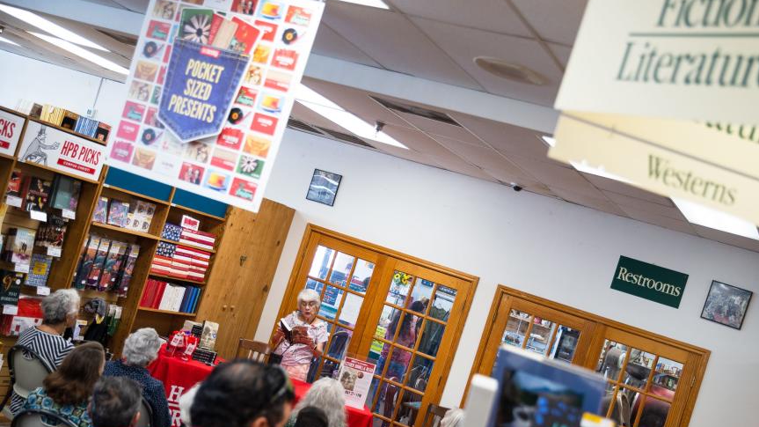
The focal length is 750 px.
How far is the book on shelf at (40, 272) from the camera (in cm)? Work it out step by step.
Opposite edges: (43, 254), (34, 287)
Real size: about 28.6 cm
Size in pixels = sqrt((43 - 34)^2 + (287 - 254)^2) = 34 px
Distance from the camera = focal length * real size / size in pixels = 750 * 28.6 / 34 = 630.9 cm
